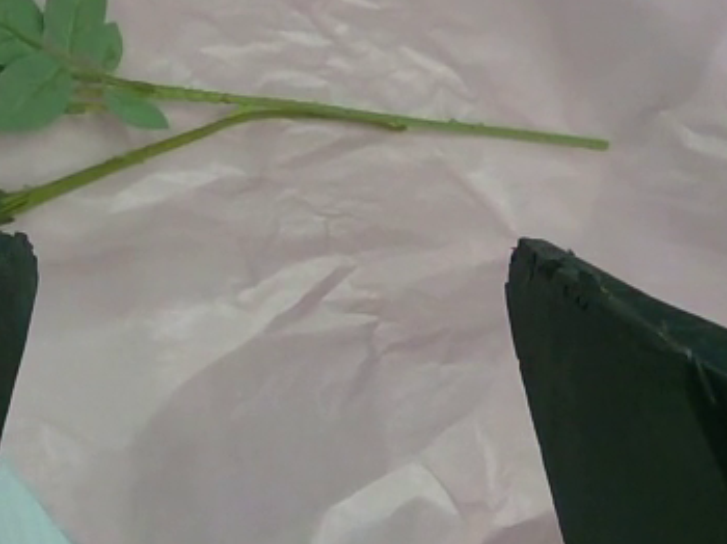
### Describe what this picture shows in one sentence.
A green plant stem with leaves lies on crumpled pale pinkish paper, with two dark gripper fingers at the left and right edges.

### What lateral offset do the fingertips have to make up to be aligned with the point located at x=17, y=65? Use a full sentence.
In the left-right direction, the point located at x=17, y=65 is displaced from the claw by 11.4cm to the left.

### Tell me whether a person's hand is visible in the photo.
No, there isn't one.

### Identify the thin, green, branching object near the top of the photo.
It is a plant stem with some leaves on it.

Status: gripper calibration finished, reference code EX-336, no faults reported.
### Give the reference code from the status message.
The reference code is EX-336.

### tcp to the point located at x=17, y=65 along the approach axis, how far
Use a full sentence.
Moving straight along its axis, the tool tip reaches the level of the point located at x=17, y=65 after 18.0cm.

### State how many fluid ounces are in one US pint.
There are 16 US fluid ounces in one US pint.

